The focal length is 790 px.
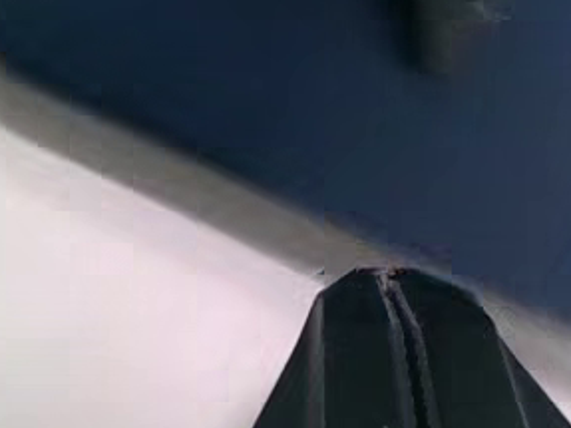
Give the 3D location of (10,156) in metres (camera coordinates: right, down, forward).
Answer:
(-0.037, -0.008, 0.106)

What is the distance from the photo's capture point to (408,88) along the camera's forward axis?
0.398 ft

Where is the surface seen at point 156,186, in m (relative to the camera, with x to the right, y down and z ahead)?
(-0.019, -0.004, 0.119)

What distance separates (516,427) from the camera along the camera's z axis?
0.06m

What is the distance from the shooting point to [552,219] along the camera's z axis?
14.5 cm

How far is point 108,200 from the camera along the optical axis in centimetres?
11.4

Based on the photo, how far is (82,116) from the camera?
0.370 feet

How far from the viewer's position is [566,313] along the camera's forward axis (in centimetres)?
15.0

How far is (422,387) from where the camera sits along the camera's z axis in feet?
0.22

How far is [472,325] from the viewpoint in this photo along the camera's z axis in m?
0.08

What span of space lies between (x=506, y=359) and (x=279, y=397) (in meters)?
0.02

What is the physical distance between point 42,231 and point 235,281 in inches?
1.21

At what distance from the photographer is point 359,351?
7.1cm

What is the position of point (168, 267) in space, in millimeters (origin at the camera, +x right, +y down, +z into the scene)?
(-17, 8, 117)
